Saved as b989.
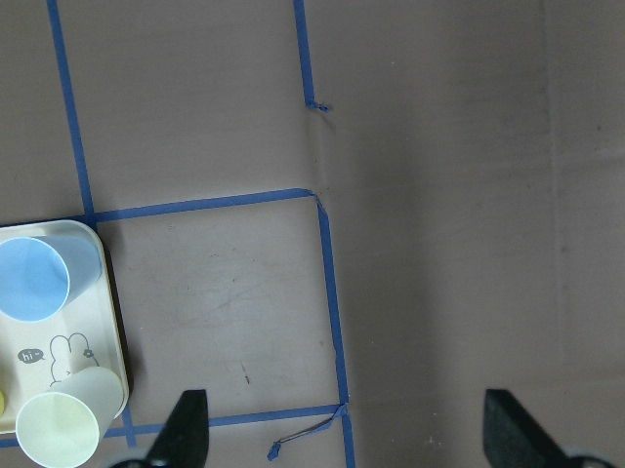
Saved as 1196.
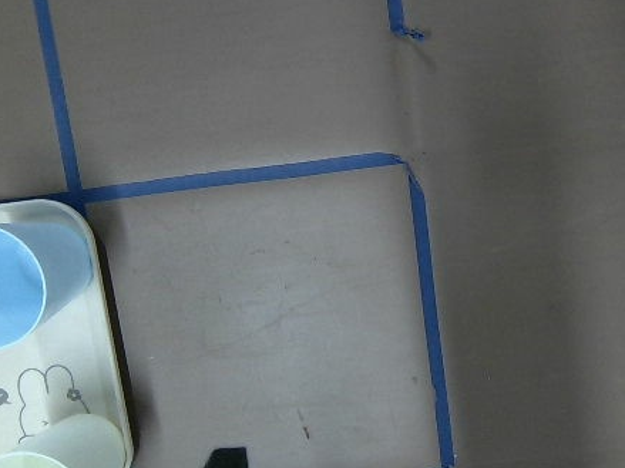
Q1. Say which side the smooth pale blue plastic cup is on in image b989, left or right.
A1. left

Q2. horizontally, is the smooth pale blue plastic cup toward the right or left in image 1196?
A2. left

